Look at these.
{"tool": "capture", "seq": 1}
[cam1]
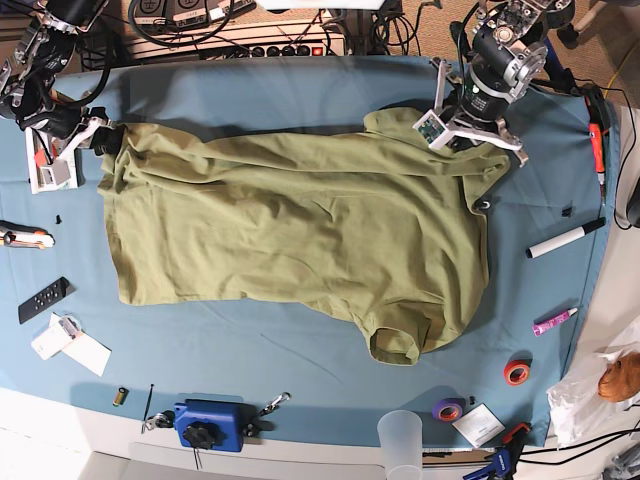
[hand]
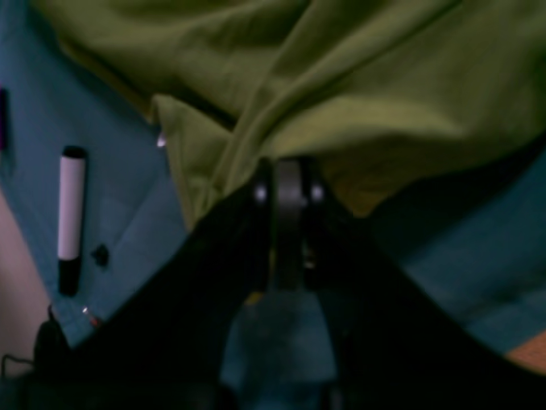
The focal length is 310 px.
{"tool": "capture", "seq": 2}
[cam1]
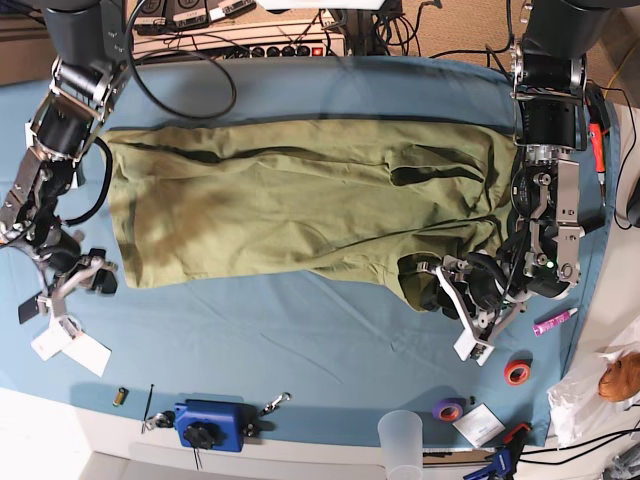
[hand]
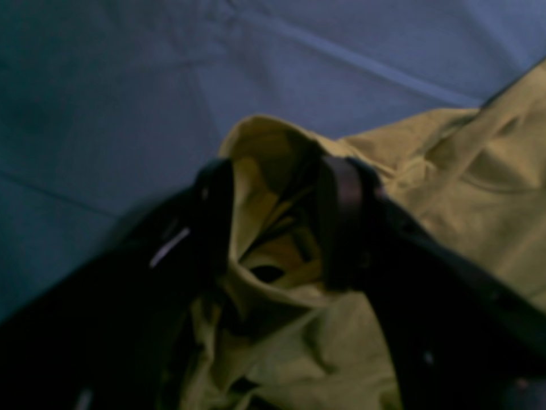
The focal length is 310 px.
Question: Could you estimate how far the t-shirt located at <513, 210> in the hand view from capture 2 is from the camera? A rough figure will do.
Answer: Approx. 23 centimeters

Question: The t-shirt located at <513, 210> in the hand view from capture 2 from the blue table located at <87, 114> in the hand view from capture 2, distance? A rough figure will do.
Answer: Approx. 31 centimeters

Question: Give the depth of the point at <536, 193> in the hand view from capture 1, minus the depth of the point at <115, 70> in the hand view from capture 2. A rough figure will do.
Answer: -9 centimeters

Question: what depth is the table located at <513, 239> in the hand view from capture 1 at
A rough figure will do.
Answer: Approx. 12 centimeters

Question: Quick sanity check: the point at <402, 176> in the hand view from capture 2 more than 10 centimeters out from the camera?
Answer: Yes

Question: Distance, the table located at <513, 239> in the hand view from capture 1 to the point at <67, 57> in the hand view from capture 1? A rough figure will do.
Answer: Approx. 32 centimeters

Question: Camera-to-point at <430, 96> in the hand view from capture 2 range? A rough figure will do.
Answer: Approx. 23 centimeters

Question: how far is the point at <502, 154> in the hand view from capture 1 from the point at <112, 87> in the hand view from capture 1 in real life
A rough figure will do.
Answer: Approx. 25 centimeters

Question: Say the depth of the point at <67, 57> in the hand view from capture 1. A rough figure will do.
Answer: Approx. 26 centimeters

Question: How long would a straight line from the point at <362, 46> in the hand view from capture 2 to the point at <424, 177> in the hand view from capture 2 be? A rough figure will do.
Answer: Approx. 11 centimeters

